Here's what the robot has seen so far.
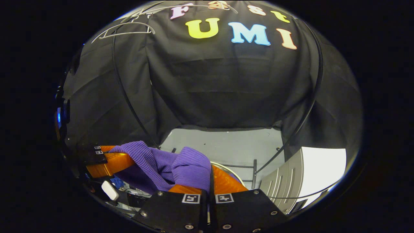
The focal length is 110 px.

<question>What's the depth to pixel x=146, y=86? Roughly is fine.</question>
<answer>Approximately 899 millimetres.</answer>
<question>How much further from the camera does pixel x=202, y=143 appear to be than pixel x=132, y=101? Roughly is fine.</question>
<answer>Depth difference is 308 millimetres.</answer>
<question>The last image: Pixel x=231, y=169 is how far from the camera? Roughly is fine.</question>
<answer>Its depth is about 840 millimetres.</answer>
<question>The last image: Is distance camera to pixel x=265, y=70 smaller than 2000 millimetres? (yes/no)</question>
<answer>Yes.</answer>
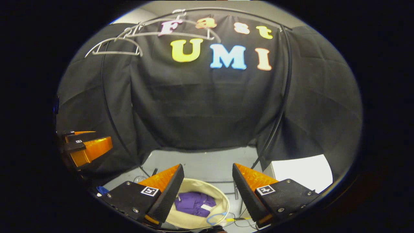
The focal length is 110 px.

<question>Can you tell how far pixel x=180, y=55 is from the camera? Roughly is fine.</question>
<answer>That's 837 millimetres.</answer>
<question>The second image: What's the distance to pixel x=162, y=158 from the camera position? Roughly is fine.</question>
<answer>Depth: 1108 millimetres.</answer>
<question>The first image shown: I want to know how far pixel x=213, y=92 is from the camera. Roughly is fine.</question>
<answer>The depth is 972 millimetres.</answer>
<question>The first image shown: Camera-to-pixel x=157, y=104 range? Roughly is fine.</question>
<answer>Somewhere near 1067 millimetres.</answer>
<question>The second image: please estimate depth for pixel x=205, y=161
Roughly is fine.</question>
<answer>It's roughly 1139 millimetres from the lens.</answer>
